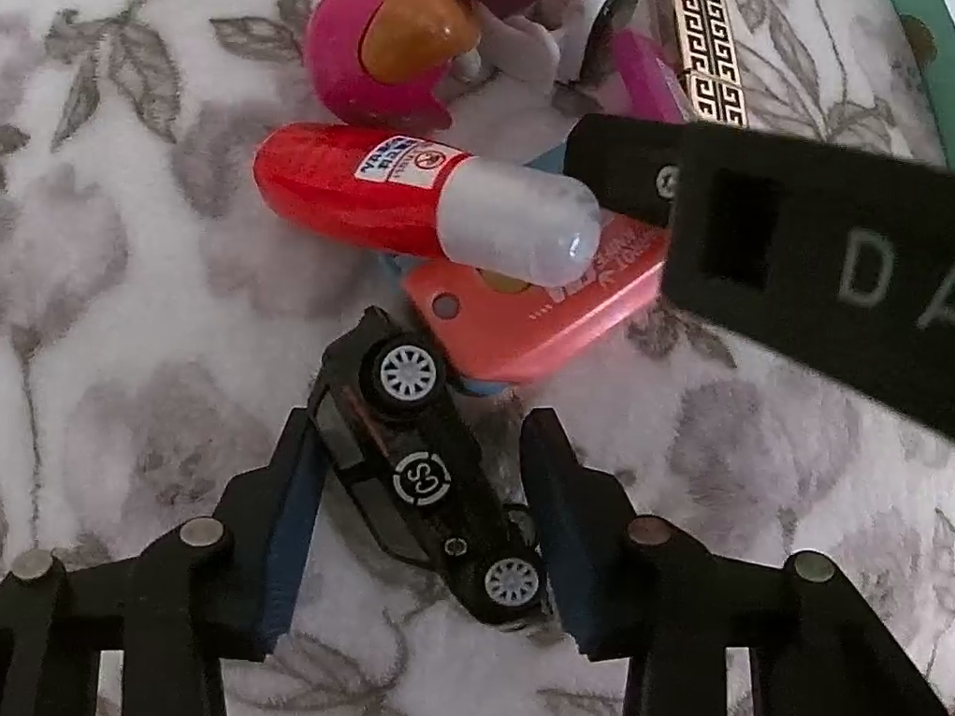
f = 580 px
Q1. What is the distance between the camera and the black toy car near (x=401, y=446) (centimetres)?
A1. 10.3 centimetres

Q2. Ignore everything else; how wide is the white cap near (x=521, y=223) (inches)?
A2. 0.7 inches

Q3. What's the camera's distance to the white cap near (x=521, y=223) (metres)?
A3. 0.092 metres

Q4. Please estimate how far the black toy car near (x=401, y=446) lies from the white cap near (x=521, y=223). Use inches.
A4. 1.8 inches

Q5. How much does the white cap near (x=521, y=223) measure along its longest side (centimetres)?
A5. 2.8 centimetres

